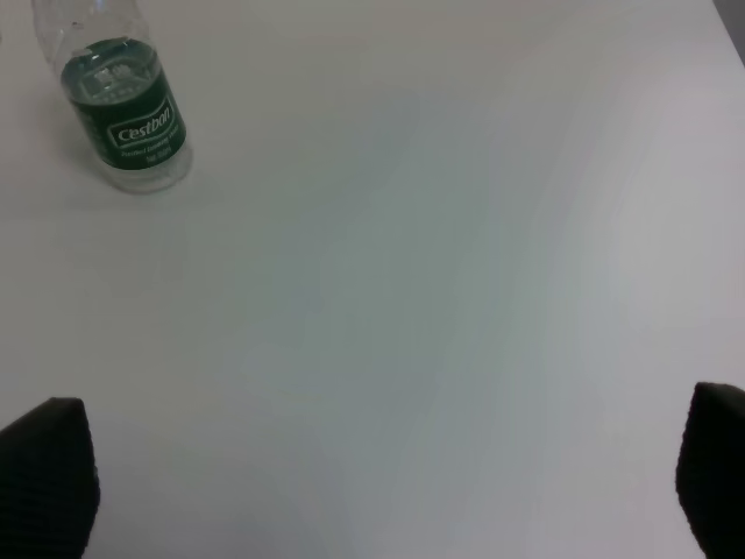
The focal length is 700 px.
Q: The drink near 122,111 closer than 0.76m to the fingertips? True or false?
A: true
